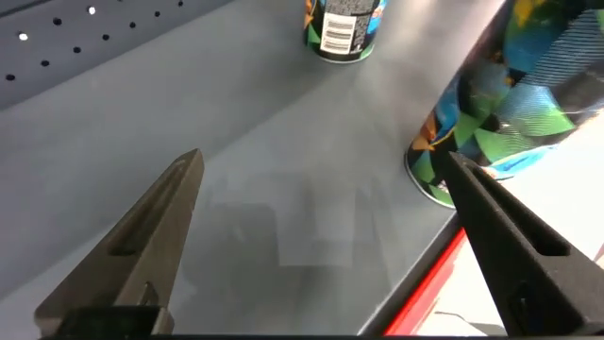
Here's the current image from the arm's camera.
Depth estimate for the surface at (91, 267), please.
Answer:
7.3 cm
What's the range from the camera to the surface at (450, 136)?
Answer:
17.2 cm
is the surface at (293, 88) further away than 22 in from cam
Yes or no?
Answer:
no
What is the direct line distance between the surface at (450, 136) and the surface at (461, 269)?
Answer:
8.4 cm
